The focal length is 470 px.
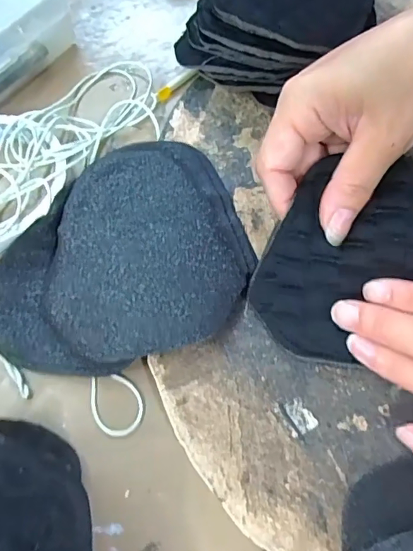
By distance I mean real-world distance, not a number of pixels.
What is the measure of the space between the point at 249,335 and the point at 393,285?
0.234 ft

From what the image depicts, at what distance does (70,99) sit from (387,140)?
0.683ft

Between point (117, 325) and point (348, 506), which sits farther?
point (117, 325)

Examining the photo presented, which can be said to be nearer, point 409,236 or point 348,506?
point 348,506

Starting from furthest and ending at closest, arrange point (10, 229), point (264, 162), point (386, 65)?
1. point (10, 229)
2. point (264, 162)
3. point (386, 65)

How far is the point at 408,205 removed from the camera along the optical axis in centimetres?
23.2

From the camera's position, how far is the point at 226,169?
268mm

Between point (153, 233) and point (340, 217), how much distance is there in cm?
9.5

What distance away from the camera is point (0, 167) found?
277 millimetres

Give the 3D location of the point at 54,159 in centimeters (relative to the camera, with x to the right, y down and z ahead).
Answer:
(-8.8, -6.7, 26.9)

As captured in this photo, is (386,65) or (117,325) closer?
(386,65)

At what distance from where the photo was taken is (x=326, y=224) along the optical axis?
22.6 centimetres

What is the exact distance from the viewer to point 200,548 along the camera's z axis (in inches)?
8.27

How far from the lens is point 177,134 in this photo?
27.9cm

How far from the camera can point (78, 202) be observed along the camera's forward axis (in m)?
0.253

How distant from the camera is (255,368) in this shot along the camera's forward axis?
22.6 centimetres

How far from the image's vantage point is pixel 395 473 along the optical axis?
20.5 cm

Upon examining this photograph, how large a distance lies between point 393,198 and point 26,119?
217 mm

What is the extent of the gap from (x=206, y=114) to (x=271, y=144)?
80mm

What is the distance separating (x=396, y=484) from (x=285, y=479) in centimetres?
4.6

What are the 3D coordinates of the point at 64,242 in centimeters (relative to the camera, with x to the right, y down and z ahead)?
(-7.5, -1.8, 24.9)

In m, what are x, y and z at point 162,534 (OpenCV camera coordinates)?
(-0.018, 0.110, 0.215)

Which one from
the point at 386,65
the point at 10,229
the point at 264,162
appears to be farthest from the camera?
the point at 10,229
